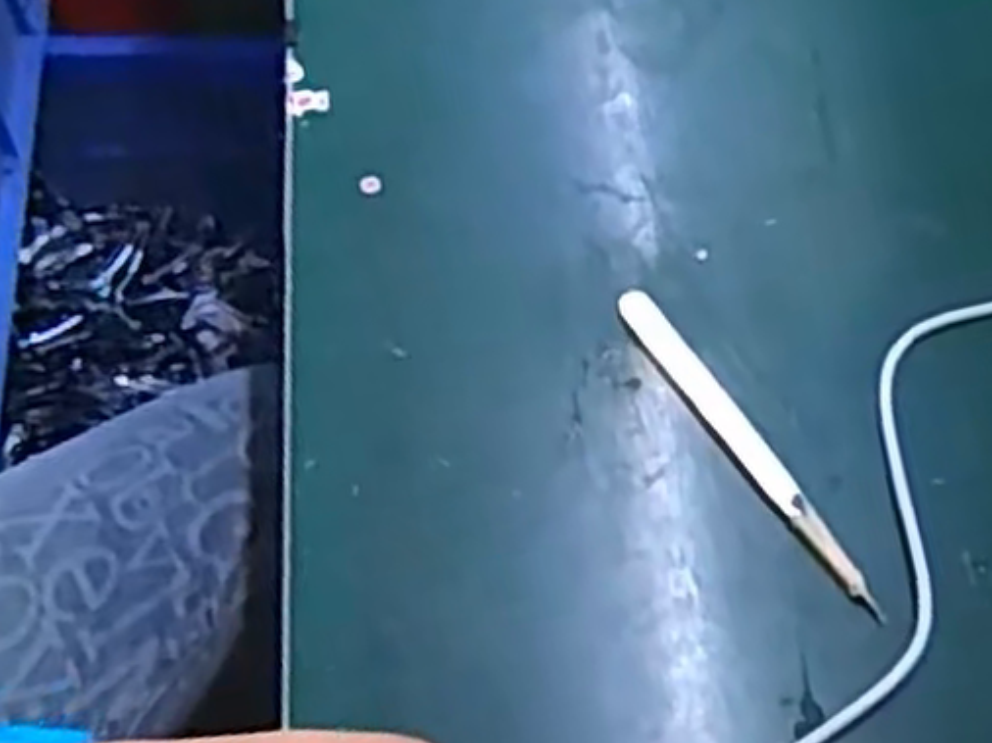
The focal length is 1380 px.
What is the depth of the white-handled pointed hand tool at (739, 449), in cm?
41.6
